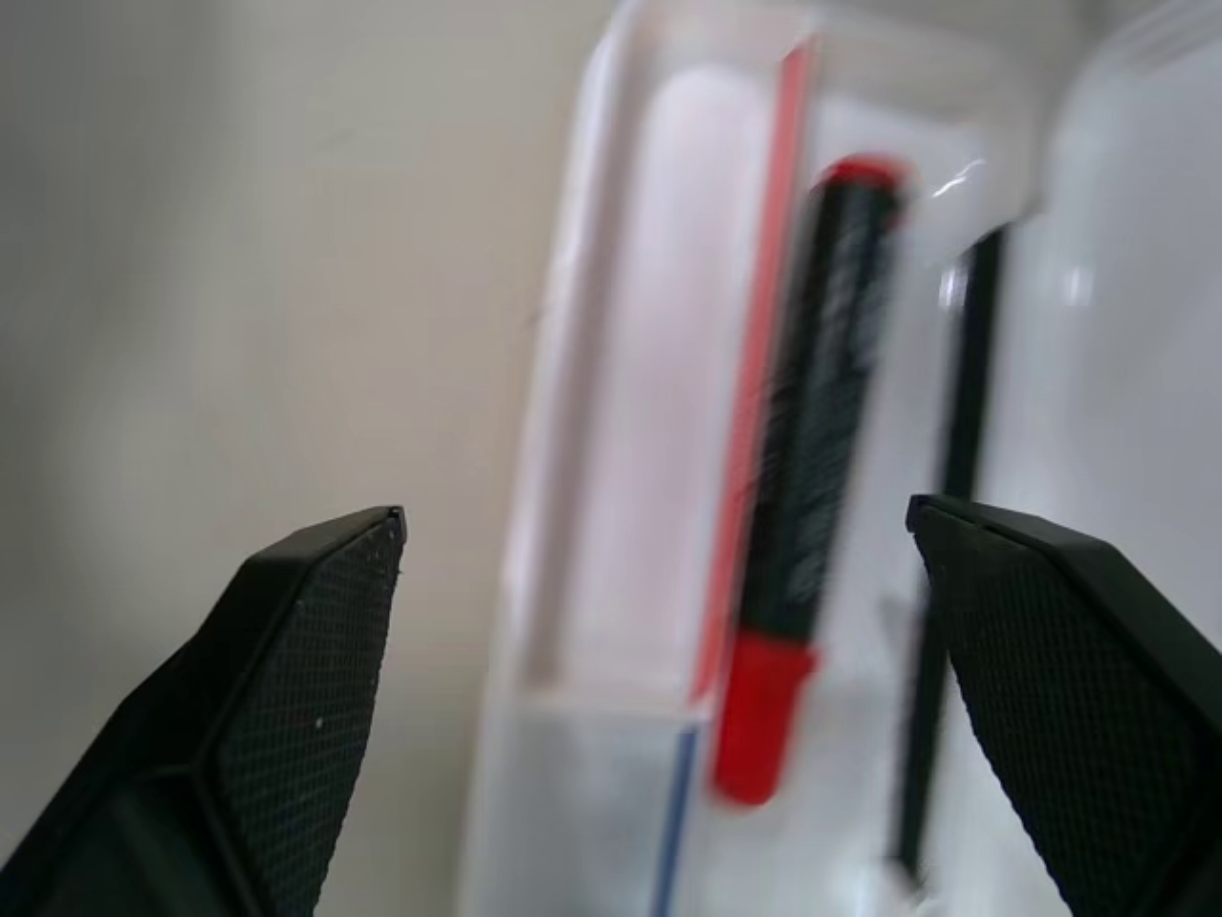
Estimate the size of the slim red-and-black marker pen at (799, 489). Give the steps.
True size ≈ 13.4 cm
Edges: (737, 800), (866, 155)
Size in the image = √((866 - 737)² + (800 - 155)²) = 658 px
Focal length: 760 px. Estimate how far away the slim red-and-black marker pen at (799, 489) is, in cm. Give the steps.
Depth = focal length · true size / size in the image = 760 · 13.4 / 658 = 15.5 cm
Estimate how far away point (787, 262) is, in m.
0.156
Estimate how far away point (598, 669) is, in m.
0.154
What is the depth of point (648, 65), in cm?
15.3
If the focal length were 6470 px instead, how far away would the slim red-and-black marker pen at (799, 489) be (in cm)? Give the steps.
Depth = focal length · true size / size in the image = 6470 · 13.4 / 658 = 131.8 cm
